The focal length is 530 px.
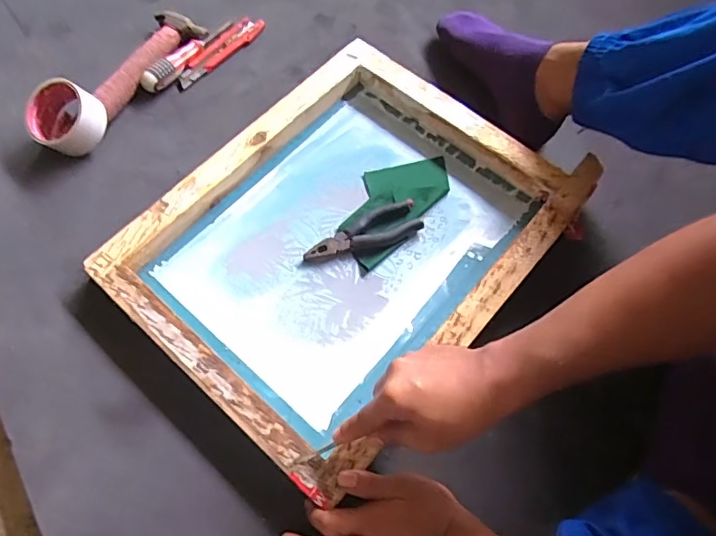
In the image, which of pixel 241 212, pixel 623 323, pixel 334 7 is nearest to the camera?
pixel 623 323

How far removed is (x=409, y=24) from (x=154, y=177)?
0.440m

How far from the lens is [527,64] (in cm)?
67.5

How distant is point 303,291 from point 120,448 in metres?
0.252

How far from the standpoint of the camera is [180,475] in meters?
0.516

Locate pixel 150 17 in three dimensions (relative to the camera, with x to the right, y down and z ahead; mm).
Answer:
(-291, -352, 723)

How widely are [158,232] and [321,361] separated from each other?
23.6cm

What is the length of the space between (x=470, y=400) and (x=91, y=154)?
54.1cm

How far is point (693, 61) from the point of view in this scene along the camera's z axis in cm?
48.9

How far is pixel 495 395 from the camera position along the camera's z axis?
41.7 centimetres

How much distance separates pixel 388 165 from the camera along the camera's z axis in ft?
2.239

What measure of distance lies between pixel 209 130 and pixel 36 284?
281mm

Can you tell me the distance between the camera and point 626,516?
49.4cm

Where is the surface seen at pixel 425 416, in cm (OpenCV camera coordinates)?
(5.4, 12.1, 43.1)

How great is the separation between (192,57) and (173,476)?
1.745 feet

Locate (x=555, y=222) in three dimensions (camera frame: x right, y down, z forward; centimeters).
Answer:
(22.5, -5.2, 61.6)

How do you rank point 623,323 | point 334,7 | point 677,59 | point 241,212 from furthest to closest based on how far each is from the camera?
point 334,7, point 241,212, point 677,59, point 623,323

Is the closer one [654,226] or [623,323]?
[623,323]

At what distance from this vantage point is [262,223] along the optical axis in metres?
0.637

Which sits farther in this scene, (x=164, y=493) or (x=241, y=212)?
(x=241, y=212)

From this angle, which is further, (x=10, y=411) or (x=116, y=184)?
(x=116, y=184)

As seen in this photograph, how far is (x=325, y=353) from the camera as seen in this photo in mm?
581

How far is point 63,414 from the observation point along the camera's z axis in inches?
20.66
